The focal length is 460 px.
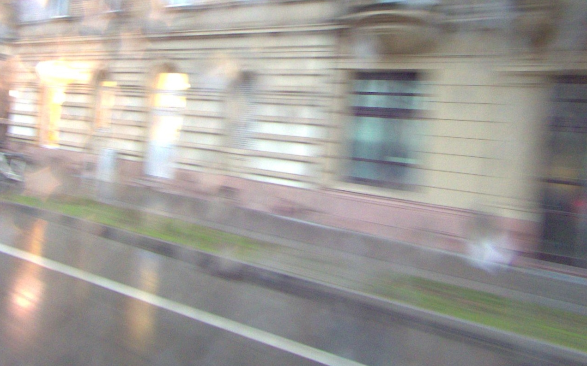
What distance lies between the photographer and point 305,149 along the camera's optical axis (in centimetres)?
1107

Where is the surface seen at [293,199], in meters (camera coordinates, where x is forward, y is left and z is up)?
(11.05, 0.00, -0.38)

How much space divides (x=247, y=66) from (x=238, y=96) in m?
0.94

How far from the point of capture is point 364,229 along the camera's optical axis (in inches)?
396

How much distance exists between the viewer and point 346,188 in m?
10.4

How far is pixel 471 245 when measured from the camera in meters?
8.90

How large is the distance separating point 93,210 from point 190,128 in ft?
13.9

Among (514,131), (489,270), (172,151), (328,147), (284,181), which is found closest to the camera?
(489,270)

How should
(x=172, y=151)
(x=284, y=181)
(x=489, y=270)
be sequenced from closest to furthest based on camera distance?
(x=489, y=270)
(x=284, y=181)
(x=172, y=151)

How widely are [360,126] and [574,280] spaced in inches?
205

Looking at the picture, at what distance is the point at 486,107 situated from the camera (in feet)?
29.2

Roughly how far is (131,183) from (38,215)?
500 centimetres

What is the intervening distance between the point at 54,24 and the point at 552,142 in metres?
16.3

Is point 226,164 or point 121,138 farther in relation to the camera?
point 121,138

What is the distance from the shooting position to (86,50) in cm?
1527

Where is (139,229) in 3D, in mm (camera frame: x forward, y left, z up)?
(8065, 2756, -797)

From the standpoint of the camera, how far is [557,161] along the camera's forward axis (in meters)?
8.76

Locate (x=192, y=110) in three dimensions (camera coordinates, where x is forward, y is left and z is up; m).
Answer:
(12.86, 2.89, 1.98)

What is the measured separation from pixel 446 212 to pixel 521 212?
135cm

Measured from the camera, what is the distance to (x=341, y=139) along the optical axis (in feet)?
35.0

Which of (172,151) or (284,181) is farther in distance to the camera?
(172,151)

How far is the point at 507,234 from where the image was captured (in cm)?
843

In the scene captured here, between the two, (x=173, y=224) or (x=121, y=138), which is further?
(x=121, y=138)
